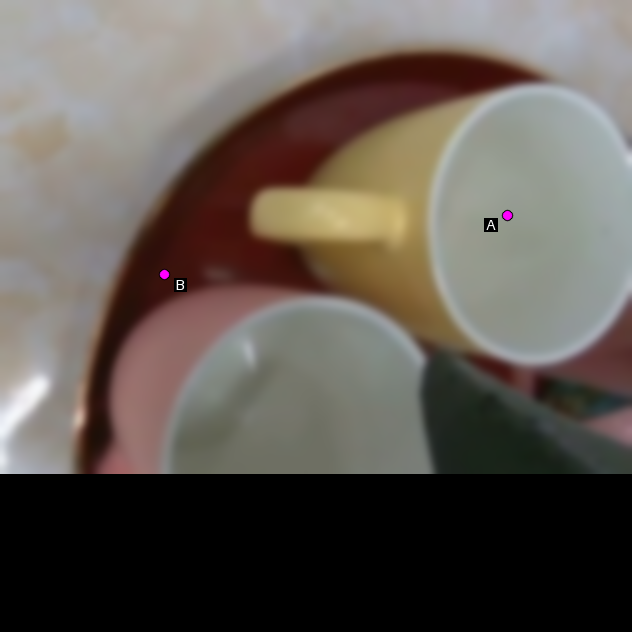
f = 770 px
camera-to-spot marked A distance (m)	0.279
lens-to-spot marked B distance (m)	0.273
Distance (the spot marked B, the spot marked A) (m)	0.123
